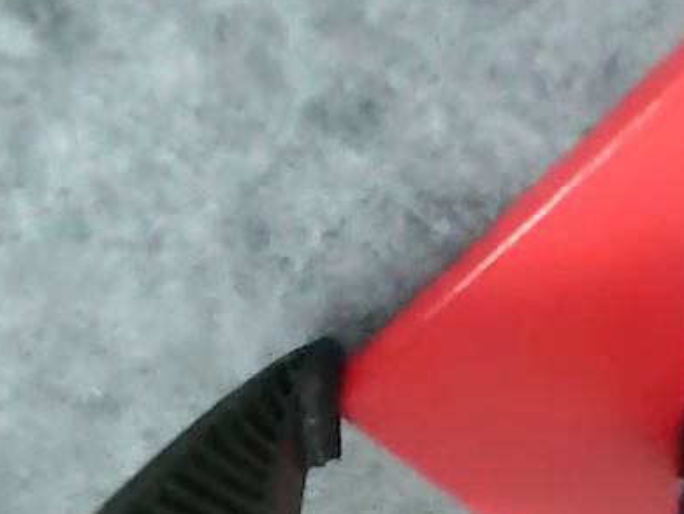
(1) distance from camera to the red triangle at 570,333? Report lengths in meters. No need to be exact. Number only.
Solution: 0.11
(2) Please tell me the depth of the point at 229,405 as seen from the camera. Report lengths in meters. No need to be exact. Number only.
Solution: 0.11
(3) What's the distance to the carpet at 204,138 from the camera position? Report lengths in meters. No need to be exact. Number only.
Solution: 0.11
(4) Give an estimate of the distance between the carpet at 204,138 and the point at 229,405. Report lengths in meters. No need to be exact. Number only.
Solution: 0.04
(5) Estimate the camera's range to the point at 111,102. Report lengths in meters. No need to be exact. Number only.
Solution: 0.11
(6) Please compute the straight-line distance between the point at 111,102 and the red triangle at 570,333. Report lengths in meters. No need to be exact. Number only.
Solution: 0.07
(7) Say the depth of the point at 127,131. Report lengths in meters. No need to be exact. Number only.
Solution: 0.11
(8) Estimate the camera's range to the point at 405,444. Report lengths in meters. No need to be exact. Number only.
Solution: 0.12
